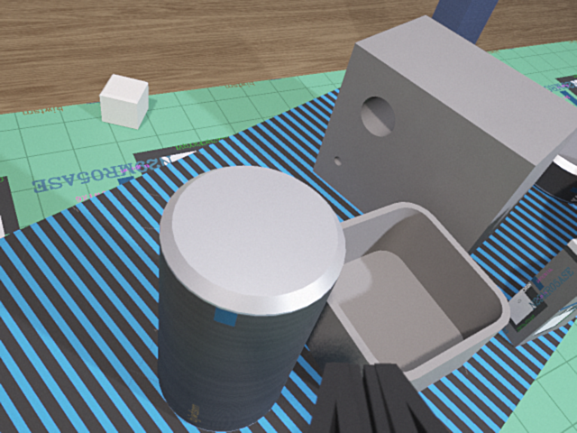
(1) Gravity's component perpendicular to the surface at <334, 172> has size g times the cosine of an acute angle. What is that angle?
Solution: approx. 90 deg
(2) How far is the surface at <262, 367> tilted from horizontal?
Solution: approx. 90 deg
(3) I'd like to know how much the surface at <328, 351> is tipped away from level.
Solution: approx. 90 deg
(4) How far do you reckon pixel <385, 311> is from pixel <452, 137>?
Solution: approx. 11.0 cm
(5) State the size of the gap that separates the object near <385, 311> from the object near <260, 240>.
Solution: approx. 1.6 cm
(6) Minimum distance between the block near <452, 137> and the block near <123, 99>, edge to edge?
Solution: approx. 13.3 cm
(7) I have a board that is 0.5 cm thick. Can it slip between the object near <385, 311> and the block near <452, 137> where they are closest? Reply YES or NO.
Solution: YES
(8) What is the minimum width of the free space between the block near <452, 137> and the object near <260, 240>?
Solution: approx. 12.0 cm
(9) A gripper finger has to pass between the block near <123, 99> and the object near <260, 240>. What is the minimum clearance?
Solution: approx. 16.1 cm
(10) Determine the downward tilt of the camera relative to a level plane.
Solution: approx. 48 deg
